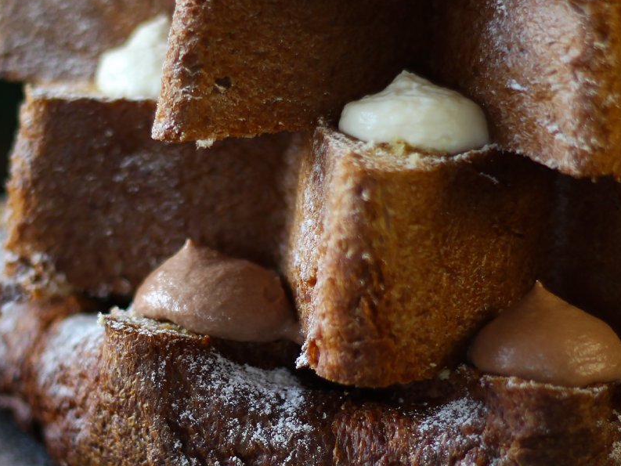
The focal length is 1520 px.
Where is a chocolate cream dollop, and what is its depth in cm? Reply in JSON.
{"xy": [218, 298], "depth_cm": 28.6}
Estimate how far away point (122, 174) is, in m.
0.31
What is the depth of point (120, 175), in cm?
30.9
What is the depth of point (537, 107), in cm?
26.1
